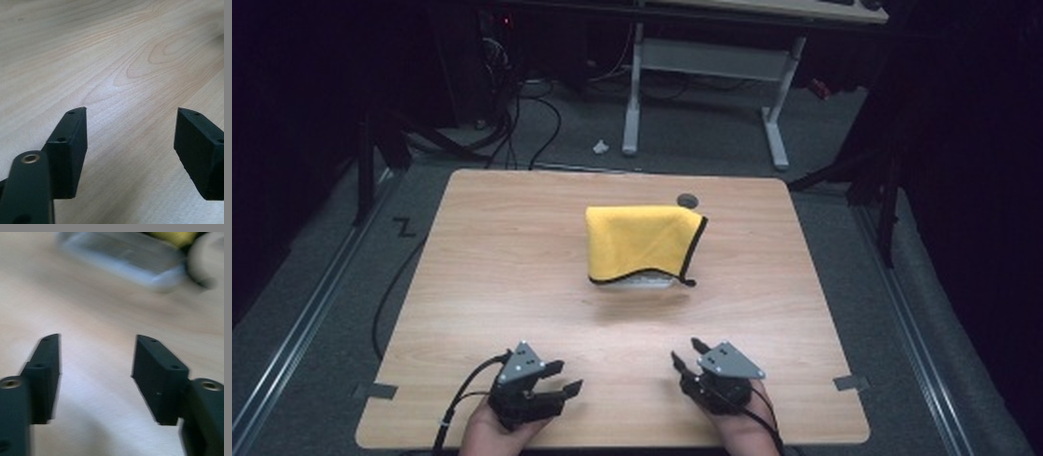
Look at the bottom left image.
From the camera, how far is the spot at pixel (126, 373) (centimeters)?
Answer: It's 16.5cm away.
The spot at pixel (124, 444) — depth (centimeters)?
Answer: Approximately 13.0cm.
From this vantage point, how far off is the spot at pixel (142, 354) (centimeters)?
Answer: 9.6cm from the camera.
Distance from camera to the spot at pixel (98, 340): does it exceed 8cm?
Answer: yes
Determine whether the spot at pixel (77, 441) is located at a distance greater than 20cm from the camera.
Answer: no
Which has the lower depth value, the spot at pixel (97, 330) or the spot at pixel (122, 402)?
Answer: The spot at pixel (122, 402) is in front.
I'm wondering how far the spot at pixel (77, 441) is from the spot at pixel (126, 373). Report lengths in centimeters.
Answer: Somewhere around 6.4cm.
